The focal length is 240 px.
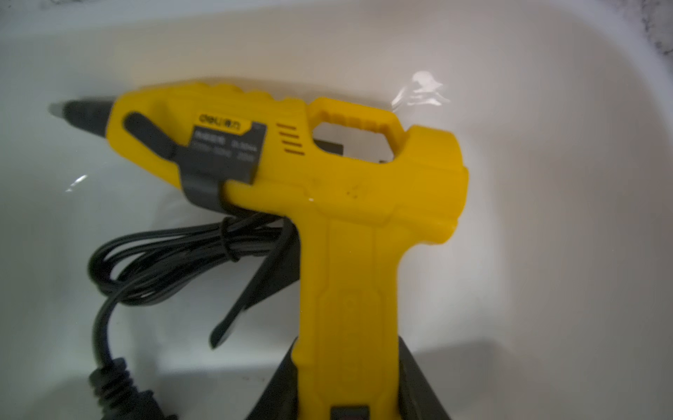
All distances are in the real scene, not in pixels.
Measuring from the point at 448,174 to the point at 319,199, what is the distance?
4.1 centimetres

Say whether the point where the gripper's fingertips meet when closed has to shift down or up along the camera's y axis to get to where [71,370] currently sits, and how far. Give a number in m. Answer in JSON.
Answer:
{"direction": "down", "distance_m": 0.019}

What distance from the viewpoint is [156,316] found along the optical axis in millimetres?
110

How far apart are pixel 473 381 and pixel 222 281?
0.124 meters

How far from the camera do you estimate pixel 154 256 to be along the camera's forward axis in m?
0.101

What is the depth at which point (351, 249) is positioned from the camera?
0.230 feet

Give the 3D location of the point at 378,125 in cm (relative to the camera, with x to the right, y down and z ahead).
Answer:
(1.2, -2.8, 8.0)

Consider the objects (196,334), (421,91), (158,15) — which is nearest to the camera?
(158,15)

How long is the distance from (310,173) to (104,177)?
10.5 centimetres

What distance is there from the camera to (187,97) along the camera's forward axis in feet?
0.236

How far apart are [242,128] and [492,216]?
4.07 inches

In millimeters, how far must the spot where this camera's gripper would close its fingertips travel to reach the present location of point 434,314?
44

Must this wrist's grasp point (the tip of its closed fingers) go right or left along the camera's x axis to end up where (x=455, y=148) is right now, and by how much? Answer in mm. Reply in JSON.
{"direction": "right", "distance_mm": 36}

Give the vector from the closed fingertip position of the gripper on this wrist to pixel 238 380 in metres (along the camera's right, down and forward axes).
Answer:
(-0.049, 0.022, 0.014)

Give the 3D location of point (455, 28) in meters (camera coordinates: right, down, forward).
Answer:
(0.034, -0.053, 0.072)

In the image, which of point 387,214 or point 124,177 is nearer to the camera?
point 387,214

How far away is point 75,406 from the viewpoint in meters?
0.112

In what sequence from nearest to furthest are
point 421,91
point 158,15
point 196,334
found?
1. point 158,15
2. point 421,91
3. point 196,334

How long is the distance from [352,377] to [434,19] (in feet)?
0.328

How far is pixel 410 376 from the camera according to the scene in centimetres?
7.0

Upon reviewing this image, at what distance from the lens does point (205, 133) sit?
0.071 meters

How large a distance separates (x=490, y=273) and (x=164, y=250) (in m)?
0.143

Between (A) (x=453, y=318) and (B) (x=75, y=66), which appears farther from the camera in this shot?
(A) (x=453, y=318)

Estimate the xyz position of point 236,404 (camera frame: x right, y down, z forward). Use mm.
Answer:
(-50, 84, 110)

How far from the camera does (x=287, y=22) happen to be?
2.79 inches

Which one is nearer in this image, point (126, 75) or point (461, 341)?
point (126, 75)

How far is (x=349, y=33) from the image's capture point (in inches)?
2.88
